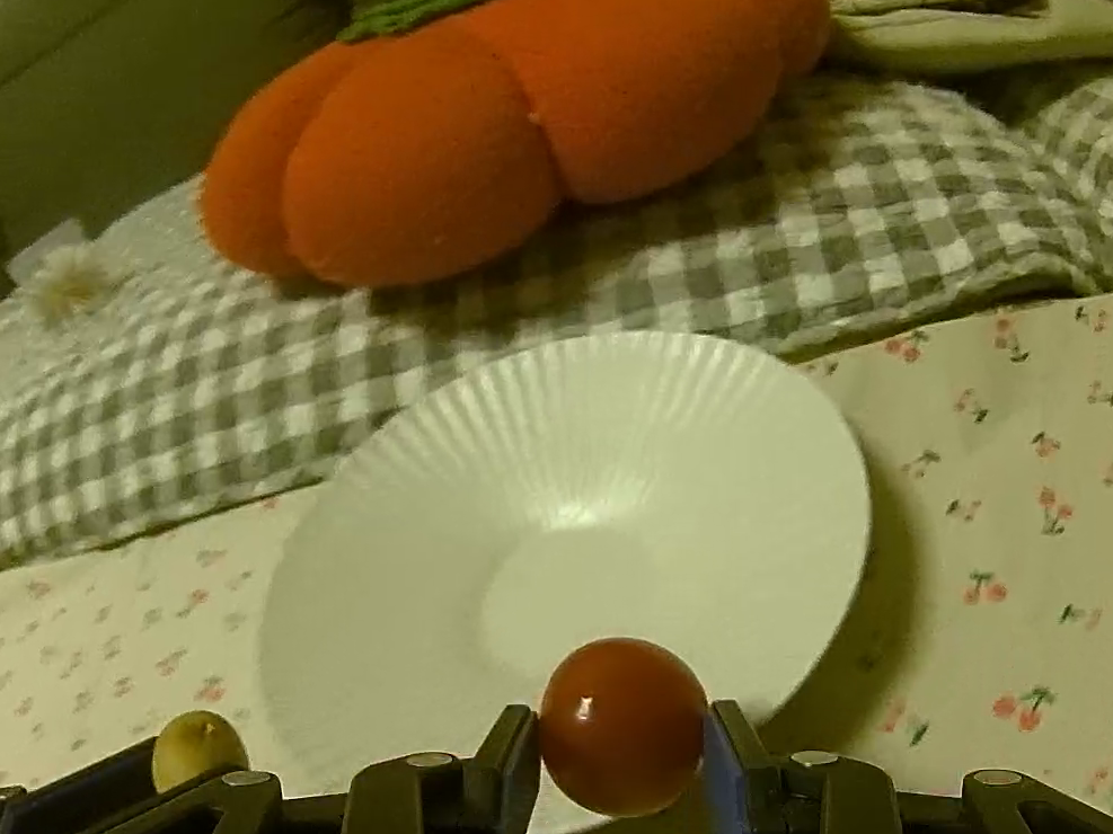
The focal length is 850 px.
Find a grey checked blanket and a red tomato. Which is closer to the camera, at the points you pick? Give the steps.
Grey checked blanket: at (876, 207), depth ≈ 34.1 cm
Red tomato: at (619, 710), depth ≈ 13.8 cm
Depths: 13.8 < 34.1
Closer to the camera: red tomato
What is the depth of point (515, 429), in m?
0.331
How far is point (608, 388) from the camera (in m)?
0.324
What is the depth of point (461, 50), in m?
0.323
